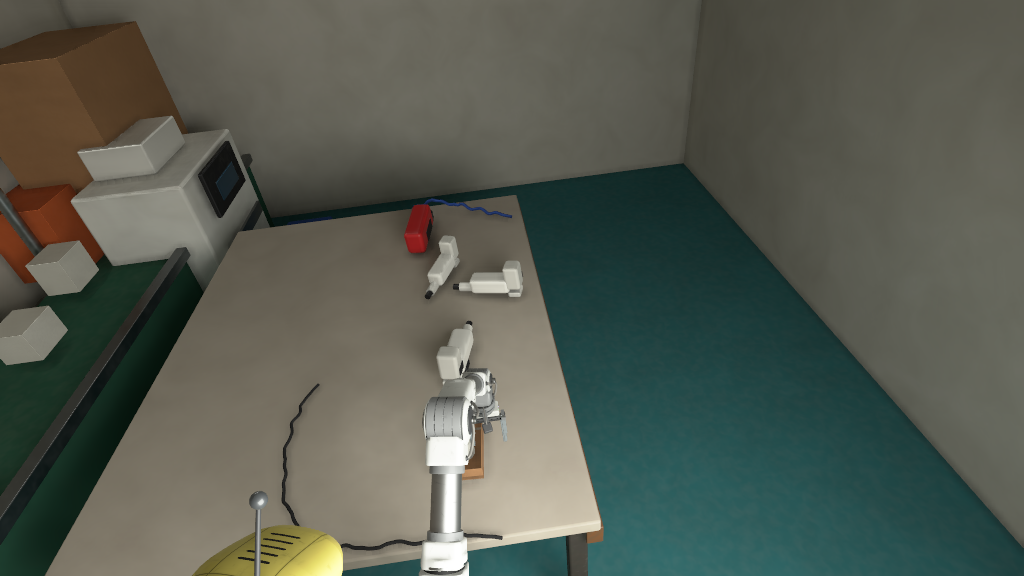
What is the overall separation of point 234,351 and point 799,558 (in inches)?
92.56

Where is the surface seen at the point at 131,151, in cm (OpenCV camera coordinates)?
(-204.0, -73.2, 288.9)

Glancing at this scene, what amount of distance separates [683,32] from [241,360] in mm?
3823

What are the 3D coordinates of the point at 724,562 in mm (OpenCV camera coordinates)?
(816, 1055, 2070)

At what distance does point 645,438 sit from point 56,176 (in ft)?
11.232

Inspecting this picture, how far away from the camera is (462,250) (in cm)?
261.3

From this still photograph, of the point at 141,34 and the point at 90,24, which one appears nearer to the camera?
the point at 141,34

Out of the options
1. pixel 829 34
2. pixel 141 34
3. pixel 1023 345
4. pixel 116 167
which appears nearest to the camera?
pixel 1023 345

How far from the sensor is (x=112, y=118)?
2.970 m

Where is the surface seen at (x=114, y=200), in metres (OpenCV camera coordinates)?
(-2.091, -0.460, 2.834)

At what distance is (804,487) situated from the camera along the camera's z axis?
228.2 cm

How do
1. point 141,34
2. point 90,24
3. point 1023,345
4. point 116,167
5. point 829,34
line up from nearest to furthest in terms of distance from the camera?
point 1023,345, point 829,34, point 116,167, point 141,34, point 90,24

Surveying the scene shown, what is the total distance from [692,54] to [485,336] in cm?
329.3

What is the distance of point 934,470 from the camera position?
7.516ft

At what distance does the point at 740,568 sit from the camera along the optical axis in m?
2.048

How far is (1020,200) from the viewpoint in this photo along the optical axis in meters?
1.846

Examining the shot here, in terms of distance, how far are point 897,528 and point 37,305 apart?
439.1 centimetres

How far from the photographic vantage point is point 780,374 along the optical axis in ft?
9.118

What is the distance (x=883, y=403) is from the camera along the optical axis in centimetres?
258.2

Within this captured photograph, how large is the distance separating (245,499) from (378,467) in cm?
40.1

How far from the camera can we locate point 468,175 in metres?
4.619

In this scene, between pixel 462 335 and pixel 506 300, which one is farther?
pixel 506 300

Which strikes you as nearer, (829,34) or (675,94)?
(829,34)
